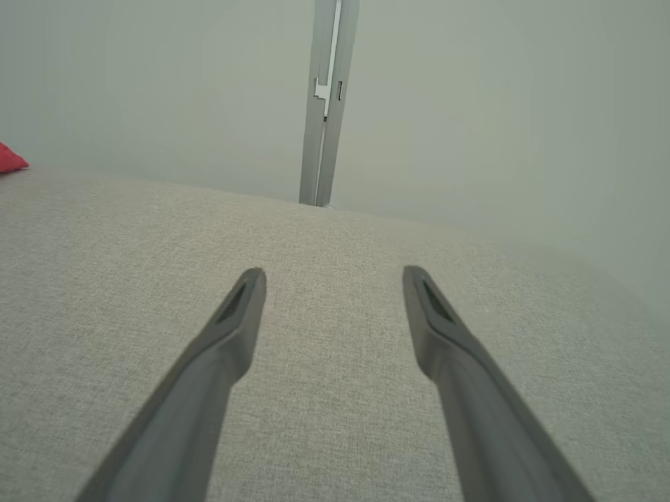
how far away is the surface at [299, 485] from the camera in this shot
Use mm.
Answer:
The camera is 180 millimetres from the surface at [299, 485].
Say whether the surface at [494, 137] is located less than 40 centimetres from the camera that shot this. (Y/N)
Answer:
N
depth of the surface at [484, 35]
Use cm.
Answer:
I'd estimate 58.6 centimetres.
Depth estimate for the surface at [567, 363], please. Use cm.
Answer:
I'd say 28.7 centimetres.
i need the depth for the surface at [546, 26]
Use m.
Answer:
The surface at [546, 26] sits about 0.574 metres away.
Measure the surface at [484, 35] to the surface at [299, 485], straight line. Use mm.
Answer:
Best guess: 696 millimetres.
